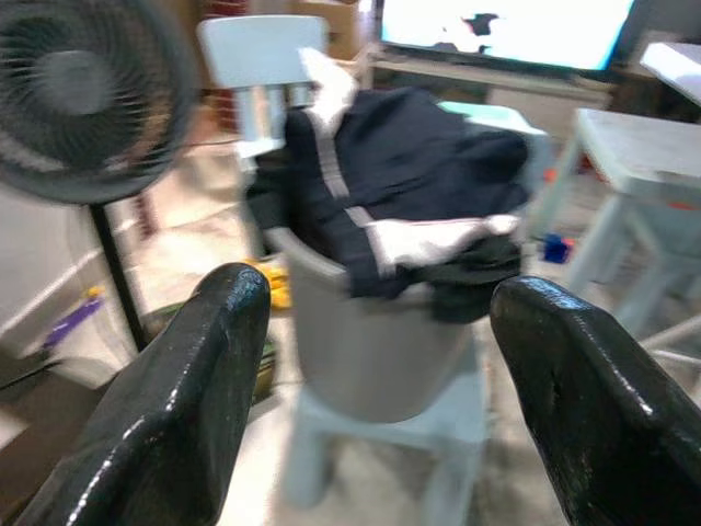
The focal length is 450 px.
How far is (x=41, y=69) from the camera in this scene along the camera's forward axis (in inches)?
17.62

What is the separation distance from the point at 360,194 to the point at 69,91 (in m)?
0.325

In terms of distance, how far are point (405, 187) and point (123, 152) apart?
13.35 inches

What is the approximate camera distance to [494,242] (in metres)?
0.481

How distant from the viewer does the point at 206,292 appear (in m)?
0.082

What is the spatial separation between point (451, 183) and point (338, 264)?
18.7 cm

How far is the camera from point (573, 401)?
7.0cm

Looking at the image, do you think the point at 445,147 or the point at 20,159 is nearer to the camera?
the point at 20,159

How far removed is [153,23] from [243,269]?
1.708 feet

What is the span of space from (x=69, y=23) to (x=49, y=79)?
0.065m

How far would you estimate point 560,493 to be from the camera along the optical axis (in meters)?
0.076

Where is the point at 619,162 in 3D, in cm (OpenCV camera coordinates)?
(62.4, -23.9, 105.4)

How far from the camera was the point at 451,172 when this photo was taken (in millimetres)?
545

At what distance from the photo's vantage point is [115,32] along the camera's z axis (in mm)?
488

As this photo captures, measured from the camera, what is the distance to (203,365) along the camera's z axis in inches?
2.48

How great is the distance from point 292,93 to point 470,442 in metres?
1.172

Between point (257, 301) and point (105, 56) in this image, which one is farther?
point (105, 56)

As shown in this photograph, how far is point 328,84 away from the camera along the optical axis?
2.006 ft

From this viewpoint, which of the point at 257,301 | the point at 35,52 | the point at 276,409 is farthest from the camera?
the point at 276,409

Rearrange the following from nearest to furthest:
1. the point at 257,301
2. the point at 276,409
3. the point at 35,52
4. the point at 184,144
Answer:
the point at 257,301 → the point at 35,52 → the point at 184,144 → the point at 276,409

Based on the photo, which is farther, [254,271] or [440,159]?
[440,159]

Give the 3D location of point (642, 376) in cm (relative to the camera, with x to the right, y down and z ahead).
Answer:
(4.0, 1.6, 6.3)

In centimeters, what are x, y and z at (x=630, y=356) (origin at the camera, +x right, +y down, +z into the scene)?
(4.0, 1.4, 6.6)
